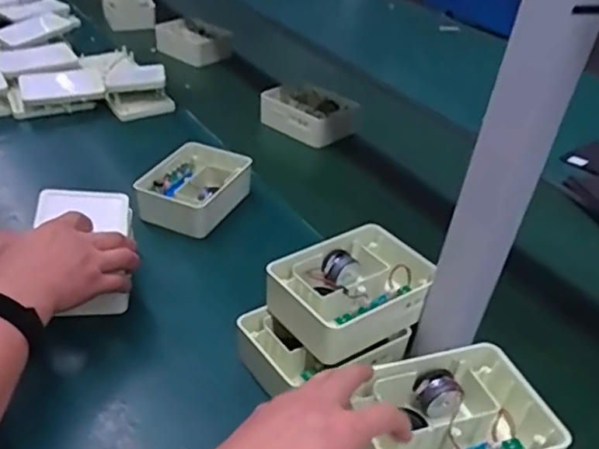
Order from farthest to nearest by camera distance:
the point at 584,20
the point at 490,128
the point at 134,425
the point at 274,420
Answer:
the point at 134,425, the point at 490,128, the point at 584,20, the point at 274,420

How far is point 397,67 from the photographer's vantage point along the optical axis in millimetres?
2052

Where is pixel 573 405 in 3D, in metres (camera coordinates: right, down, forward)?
(0.310, 0.207, 0.706)

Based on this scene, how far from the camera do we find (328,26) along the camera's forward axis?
201.0cm

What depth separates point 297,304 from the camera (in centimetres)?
57.9

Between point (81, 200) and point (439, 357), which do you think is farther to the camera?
point (81, 200)

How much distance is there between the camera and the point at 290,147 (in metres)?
1.045

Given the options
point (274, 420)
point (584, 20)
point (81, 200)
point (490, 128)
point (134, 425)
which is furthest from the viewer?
point (81, 200)

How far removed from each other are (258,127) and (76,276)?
1.950 feet

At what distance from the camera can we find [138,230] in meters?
0.785

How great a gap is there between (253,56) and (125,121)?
29.65 inches

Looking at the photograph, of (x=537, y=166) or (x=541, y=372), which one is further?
(x=541, y=372)

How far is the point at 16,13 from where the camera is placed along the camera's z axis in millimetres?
1336

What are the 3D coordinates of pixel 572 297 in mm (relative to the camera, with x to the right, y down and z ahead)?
(319, 89, 748)

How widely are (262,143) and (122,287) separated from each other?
50.9 cm

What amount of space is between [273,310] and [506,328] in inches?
12.80

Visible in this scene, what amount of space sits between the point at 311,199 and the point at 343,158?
3.45 inches

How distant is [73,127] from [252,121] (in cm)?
30.8

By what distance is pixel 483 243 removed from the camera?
0.525 metres

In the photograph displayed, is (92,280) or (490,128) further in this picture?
(92,280)

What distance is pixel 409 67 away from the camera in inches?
80.92

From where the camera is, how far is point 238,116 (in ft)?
3.613

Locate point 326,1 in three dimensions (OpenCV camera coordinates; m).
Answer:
(0.076, -0.674, 1.986)
